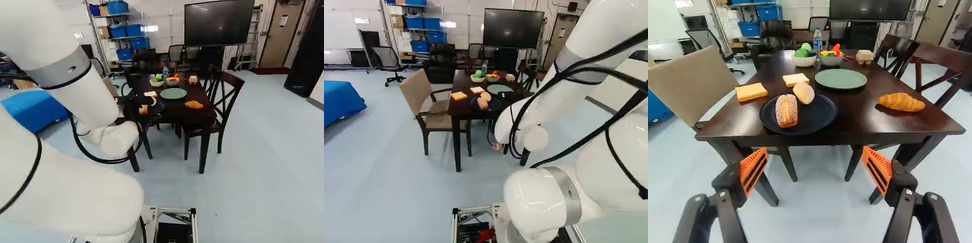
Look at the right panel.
### Quick one: is the croissant at <901, 102> under 10 centimeters wide?
yep

### What's the distance to the table at <865, 120> from the camera position? Answer in a sentence.
That's 34.9 centimeters.

### What depth would a depth sensor at the camera report for the croissant at <901, 102>? Answer in a sentence.
The camera is 37.3 centimeters from the croissant at <901, 102>.

